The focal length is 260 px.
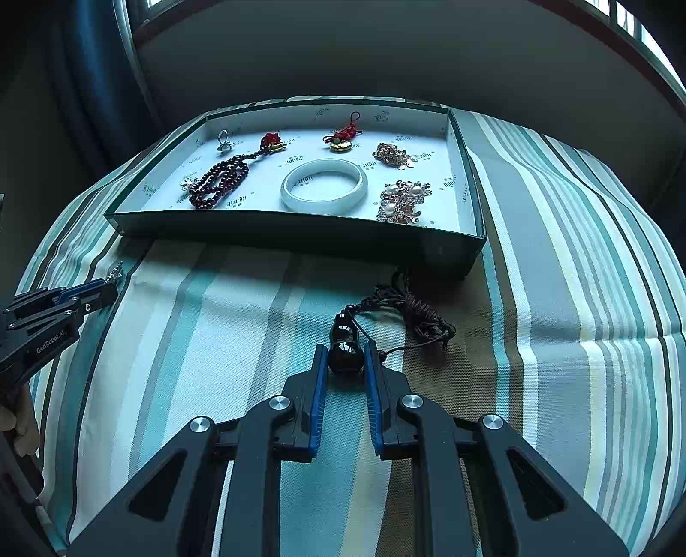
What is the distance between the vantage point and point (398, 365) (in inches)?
4.91

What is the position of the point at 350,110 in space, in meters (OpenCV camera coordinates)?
(0.002, -0.205, 0.256)

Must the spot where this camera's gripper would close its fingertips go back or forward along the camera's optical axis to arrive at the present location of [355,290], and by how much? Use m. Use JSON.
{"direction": "forward", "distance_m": 0.020}

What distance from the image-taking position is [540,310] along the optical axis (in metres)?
0.13

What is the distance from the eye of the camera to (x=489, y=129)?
31.8cm

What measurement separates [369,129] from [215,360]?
27.6 cm

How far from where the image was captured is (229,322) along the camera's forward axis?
0.468 feet

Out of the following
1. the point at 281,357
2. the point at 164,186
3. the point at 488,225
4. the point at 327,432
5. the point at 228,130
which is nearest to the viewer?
the point at 327,432

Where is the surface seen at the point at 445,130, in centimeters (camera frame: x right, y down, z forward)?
(11.0, -17.9, 24.6)

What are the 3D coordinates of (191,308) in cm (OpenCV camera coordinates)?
(-10.2, 1.3, 14.9)

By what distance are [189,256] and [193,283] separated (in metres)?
0.03

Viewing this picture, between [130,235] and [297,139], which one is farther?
[297,139]

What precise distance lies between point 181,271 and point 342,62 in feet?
1.94

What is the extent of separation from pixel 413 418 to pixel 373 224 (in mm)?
93

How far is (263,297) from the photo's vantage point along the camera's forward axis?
151mm

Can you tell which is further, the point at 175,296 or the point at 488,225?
the point at 488,225

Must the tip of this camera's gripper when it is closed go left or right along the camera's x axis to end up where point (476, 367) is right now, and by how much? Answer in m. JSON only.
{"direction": "right", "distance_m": 0.064}

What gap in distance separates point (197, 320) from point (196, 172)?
0.20 m

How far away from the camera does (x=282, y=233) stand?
15.2 cm

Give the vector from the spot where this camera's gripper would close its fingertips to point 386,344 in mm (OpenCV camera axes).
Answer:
(18, -8, 2)

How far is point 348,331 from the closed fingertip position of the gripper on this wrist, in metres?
0.02

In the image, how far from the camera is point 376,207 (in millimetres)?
186

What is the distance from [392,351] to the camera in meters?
0.13

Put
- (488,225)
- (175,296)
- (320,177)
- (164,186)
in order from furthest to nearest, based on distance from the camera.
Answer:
(164,186), (320,177), (488,225), (175,296)

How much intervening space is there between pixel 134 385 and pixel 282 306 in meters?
0.12

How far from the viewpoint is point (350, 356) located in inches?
4.54

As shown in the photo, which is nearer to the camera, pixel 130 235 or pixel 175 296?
pixel 175 296
